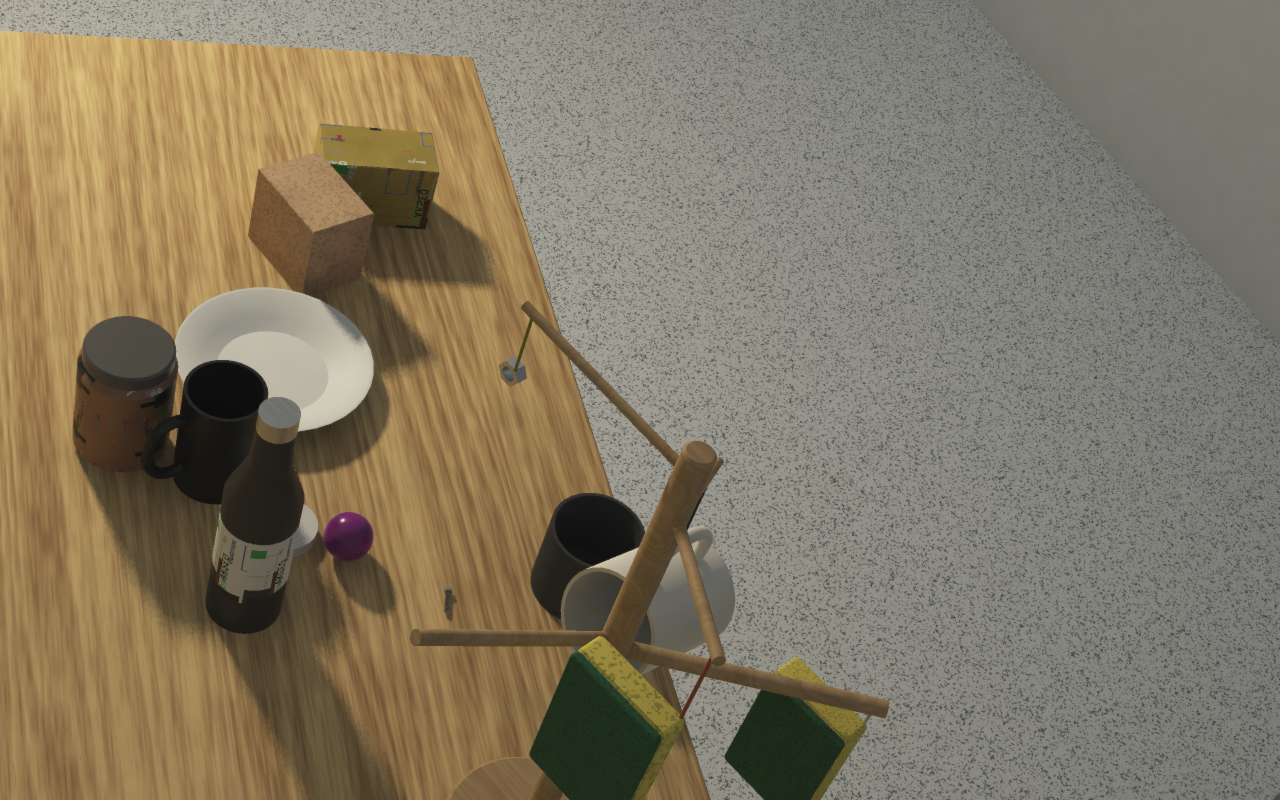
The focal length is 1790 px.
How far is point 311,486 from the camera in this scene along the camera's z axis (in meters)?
1.53

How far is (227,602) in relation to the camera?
138.7 cm

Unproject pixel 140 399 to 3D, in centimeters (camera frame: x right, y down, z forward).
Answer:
(-39.7, 0.0, 142.1)

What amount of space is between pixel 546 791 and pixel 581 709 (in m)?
0.25

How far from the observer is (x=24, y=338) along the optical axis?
155.6 centimetres

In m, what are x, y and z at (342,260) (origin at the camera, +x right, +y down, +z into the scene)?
(-0.279, -0.131, 1.675)

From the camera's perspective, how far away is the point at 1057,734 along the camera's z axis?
9.130 ft

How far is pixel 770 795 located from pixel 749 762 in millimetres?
27

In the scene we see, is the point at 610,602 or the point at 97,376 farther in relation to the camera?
the point at 97,376

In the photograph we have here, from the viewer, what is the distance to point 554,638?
1.12 m

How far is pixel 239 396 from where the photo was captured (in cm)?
148.5

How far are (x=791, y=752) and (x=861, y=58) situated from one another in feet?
9.61

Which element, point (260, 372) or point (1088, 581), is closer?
point (260, 372)

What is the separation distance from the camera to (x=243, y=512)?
1.31 metres

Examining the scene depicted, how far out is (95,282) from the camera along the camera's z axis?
1.62m

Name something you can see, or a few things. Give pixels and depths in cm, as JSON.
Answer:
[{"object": "bottle", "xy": [258, 525], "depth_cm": 131.6}, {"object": "mug", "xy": [208, 435], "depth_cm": 142.9}]

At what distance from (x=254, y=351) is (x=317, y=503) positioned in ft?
0.58
